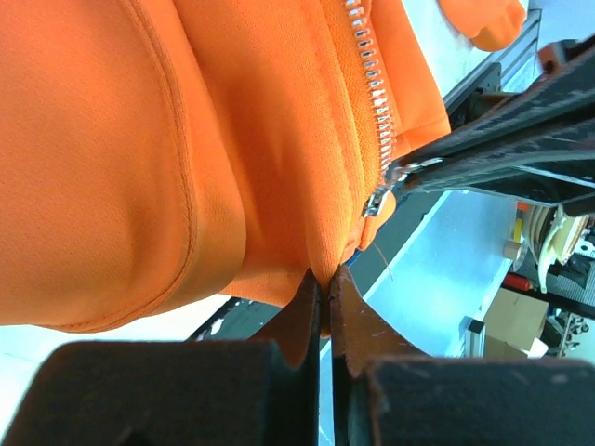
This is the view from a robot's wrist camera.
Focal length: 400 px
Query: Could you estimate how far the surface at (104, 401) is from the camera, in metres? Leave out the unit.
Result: 0.032
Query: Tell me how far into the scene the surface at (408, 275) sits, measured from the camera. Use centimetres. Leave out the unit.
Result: 48.0
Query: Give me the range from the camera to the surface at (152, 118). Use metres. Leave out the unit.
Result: 0.126
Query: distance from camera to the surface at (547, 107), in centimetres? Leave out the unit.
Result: 12.1
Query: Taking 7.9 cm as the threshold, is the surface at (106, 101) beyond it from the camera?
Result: yes
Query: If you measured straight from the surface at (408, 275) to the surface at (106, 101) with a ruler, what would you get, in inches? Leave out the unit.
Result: 16.4
